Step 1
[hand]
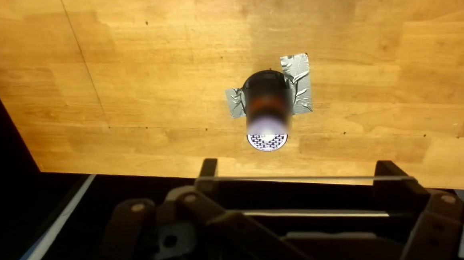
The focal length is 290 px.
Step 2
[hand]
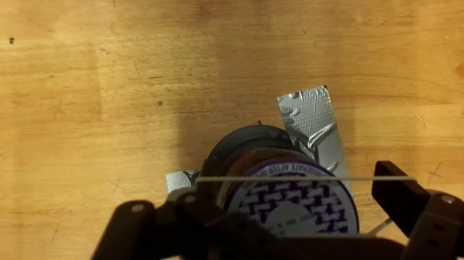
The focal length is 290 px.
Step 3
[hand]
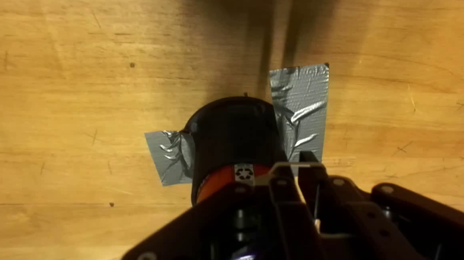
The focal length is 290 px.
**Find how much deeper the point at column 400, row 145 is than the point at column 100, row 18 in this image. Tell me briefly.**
It's 8.5 cm deeper.

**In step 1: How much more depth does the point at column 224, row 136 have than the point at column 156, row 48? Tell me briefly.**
10.7 cm farther.

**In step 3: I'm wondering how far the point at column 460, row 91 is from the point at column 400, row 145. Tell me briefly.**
Around 6.9 cm, point to point.

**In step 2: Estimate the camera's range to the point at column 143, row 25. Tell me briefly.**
Somewhere near 26.4 cm.

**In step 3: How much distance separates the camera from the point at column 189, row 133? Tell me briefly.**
It's roughly 26.4 cm from the lens.

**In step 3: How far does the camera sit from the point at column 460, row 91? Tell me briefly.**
About 25.1 cm.

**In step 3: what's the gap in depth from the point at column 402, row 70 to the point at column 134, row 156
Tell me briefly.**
The point at column 134, row 156 sits 4.7 cm further back.

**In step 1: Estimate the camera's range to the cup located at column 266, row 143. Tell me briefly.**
46.6 cm from the camera.

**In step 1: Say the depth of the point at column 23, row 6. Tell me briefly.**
About 53.2 cm from the camera.

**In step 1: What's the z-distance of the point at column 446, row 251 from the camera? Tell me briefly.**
The point at column 446, row 251 sits about 7.9 cm away.

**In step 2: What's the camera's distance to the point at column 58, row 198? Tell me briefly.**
About 26.9 cm from the camera.

